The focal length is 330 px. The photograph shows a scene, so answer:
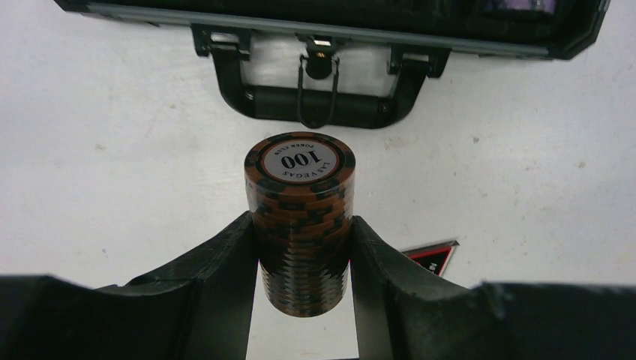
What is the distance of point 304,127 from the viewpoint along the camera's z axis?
0.26 metres

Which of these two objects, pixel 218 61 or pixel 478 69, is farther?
pixel 478 69

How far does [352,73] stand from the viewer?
23.8 cm

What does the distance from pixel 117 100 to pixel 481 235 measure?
32.3 centimetres

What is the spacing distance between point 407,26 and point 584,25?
0.10 m

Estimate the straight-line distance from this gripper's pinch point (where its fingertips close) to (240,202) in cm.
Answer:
14.2

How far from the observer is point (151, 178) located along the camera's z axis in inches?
10.66

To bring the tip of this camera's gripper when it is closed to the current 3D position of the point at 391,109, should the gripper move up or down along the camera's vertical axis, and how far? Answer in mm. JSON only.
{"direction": "up", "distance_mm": 70}

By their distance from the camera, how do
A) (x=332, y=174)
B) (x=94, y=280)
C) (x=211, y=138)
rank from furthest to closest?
1. (x=94, y=280)
2. (x=211, y=138)
3. (x=332, y=174)

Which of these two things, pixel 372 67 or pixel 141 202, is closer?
pixel 372 67

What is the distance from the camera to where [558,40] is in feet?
0.63

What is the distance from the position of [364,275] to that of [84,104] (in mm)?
263

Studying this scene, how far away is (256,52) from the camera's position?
0.752ft

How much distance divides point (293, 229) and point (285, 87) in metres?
0.15

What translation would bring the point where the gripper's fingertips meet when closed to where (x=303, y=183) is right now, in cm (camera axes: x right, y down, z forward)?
(0.1, -1.7, -4.3)

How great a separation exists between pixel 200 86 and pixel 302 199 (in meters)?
0.18

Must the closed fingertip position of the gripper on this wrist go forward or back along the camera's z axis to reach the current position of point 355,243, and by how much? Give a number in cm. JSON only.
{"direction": "back", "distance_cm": 2.8}

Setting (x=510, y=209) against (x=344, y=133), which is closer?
(x=344, y=133)

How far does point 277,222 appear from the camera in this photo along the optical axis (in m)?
0.11

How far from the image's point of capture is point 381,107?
0.23 m

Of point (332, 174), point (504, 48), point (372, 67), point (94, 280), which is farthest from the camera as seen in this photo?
point (94, 280)

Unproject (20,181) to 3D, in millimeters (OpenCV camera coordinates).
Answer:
(-250, -3, 272)

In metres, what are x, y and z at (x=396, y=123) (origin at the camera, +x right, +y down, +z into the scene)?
(0.063, -0.048, 0.255)

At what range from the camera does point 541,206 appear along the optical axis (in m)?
0.28

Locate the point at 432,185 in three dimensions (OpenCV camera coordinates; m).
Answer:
(0.098, 0.001, 0.272)

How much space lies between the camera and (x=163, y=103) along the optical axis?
0.821 ft

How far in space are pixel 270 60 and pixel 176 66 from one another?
7.2 centimetres
